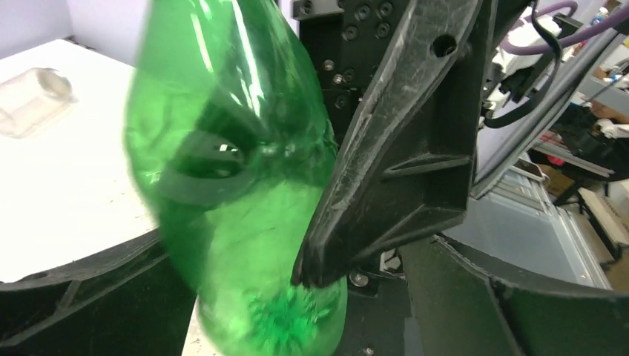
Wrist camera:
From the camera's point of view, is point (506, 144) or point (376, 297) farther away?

Point (506, 144).

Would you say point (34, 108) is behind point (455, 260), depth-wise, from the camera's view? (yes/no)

Yes.

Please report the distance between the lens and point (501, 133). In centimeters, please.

~65.9 cm.

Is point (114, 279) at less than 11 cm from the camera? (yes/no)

Yes.

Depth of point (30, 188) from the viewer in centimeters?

~45.3 cm.

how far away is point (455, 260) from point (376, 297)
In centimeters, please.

~43.2 cm.

